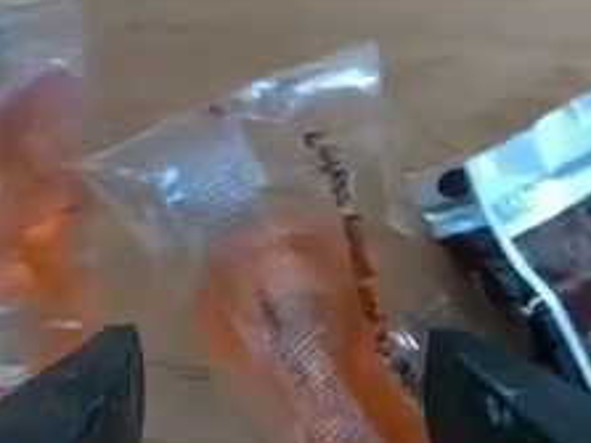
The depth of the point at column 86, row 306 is 12 cm.
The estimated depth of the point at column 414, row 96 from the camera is 12 cm.
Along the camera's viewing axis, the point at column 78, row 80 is 11 cm out.
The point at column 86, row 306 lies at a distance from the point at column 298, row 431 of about 3 cm.
